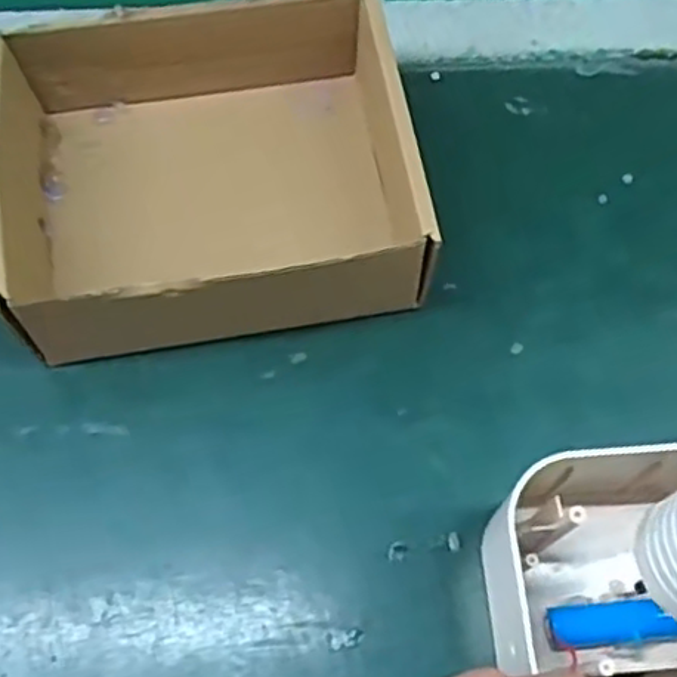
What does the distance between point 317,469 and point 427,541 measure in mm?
52

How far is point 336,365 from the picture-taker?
36.1 cm

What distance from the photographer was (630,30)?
0.43m

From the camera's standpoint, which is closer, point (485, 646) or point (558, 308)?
point (485, 646)

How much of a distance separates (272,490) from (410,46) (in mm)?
227

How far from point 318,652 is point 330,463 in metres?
0.07

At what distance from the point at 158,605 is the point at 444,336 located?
0.16 m

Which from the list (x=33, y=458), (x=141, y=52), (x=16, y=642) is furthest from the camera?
(x=141, y=52)

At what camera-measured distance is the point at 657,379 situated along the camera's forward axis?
0.36 meters

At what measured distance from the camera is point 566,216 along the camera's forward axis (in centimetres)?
39.0

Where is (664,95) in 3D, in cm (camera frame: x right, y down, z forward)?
(15.8, -11.8, 42.1)

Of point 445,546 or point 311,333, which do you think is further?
point 311,333

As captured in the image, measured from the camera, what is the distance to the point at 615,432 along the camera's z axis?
1.143 ft

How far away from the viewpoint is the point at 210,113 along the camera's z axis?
0.41m

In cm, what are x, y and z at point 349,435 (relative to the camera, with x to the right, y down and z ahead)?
(0.5, 4.0, 35.1)

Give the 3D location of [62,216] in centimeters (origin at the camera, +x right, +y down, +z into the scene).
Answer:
(-12.3, -5.4, 38.1)

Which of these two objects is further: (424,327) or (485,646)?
(424,327)

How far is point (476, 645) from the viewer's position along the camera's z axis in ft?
1.03

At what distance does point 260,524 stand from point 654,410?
166 millimetres

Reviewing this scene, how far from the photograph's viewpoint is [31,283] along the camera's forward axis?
33.6cm

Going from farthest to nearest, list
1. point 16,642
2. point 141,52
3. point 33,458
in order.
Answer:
point 141,52
point 33,458
point 16,642

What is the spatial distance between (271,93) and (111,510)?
0.21 meters

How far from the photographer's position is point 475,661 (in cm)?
31.2
